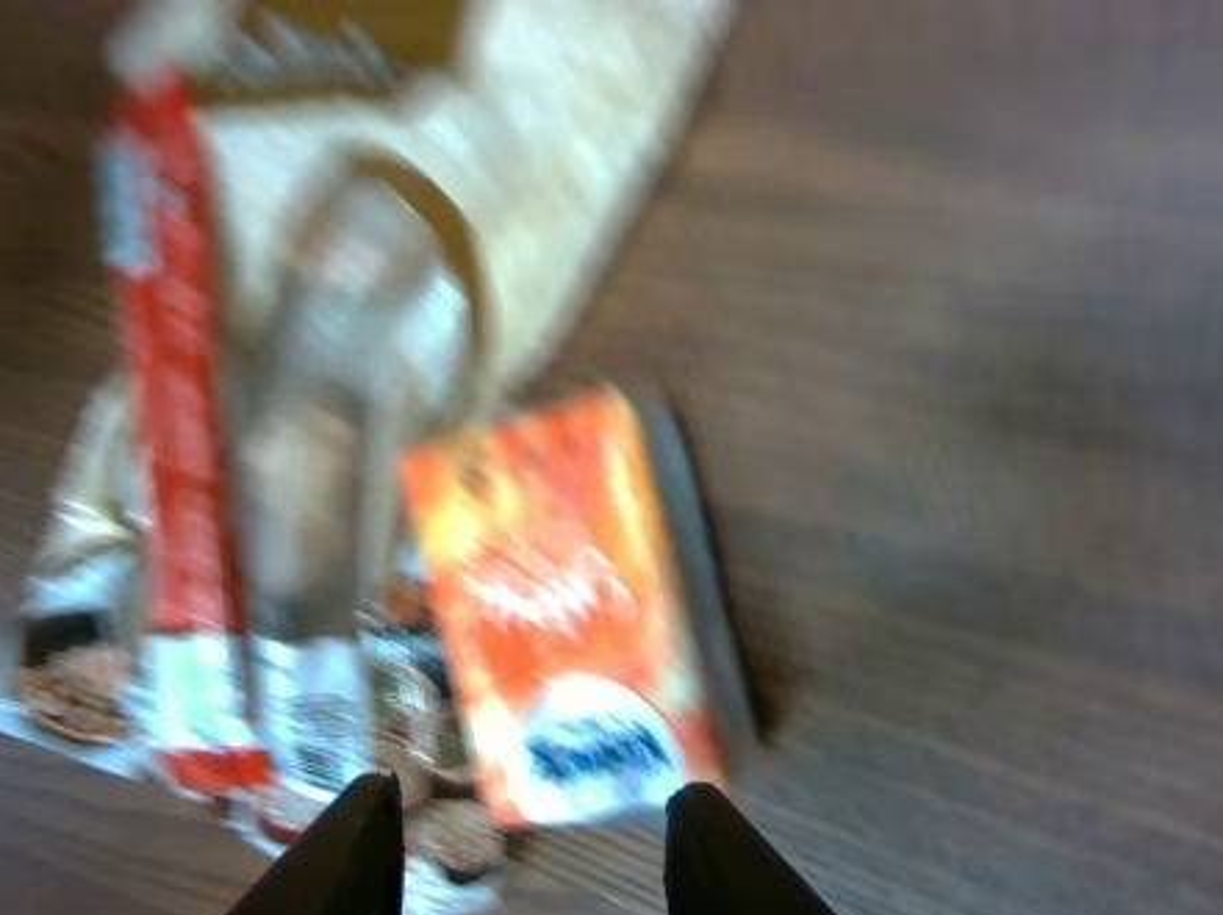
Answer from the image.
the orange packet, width The real width of the orange packet is roughly 5.3 centimeters.
